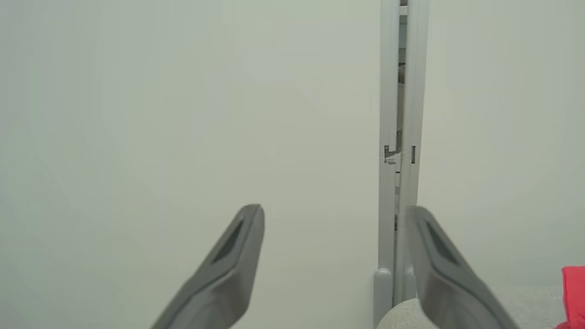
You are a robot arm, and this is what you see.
How far is the surface at [213, 116] from where the picture was taken? Give it in inches. Return JSON.
=> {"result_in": 28.0}
Give the depth of the surface at [283, 269] relative to the camera. Give it in inches. Return JSON.
=> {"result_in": 30.1}
Guess how far the surface at [192, 92] is from the lens. Give it in inches. Return JSON.
=> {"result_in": 27.7}
At what distance from the camera does the pale wall panel @ [147, 108] appear? Give it in inches. Return JSON.
=> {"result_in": 28.3}
Estimate depth: the surface at [44, 74]. Give it in inches. Return JSON.
=> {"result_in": 28.5}
what is distance of the surface at [464, 191] to the camera
Give it in inches. Return JSON.
=> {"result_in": 27.2}
Please tell me the depth of the surface at [465, 112] as seen from the camera. Give it in inches. Return JSON.
=> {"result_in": 26.0}
What is the distance between the camera and the surface at [551, 51]? Give it in inches. Return JSON.
=> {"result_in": 24.5}
